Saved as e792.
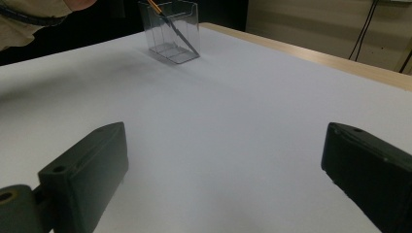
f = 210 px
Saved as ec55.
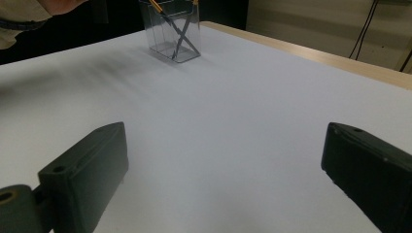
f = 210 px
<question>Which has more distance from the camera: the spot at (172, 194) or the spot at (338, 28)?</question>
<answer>The spot at (338, 28).</answer>
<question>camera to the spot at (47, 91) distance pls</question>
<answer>14.1 inches.</answer>
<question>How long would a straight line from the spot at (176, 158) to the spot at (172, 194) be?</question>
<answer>1.7 inches.</answer>
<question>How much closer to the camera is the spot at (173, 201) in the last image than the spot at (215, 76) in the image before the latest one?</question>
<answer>7.1 inches.</answer>
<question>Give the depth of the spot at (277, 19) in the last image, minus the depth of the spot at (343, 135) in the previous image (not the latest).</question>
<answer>52.2 inches.</answer>
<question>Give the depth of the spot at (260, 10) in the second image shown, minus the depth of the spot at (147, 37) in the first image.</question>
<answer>38.8 inches.</answer>
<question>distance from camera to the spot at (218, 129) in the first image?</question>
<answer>10.2 inches.</answer>
